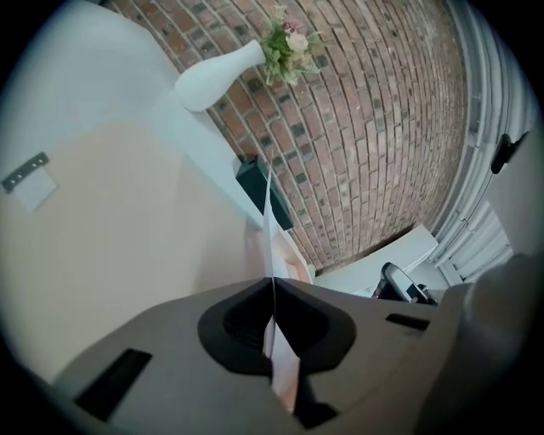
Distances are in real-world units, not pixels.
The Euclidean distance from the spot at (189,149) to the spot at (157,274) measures twenty-two centimetres.
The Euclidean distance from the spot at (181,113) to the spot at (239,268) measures thirty-five centimetres.
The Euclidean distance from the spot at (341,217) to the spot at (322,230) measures fourteen centimetres.
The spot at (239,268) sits nineteen centimetres from the camera.
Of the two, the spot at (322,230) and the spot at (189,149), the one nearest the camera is the spot at (189,149).
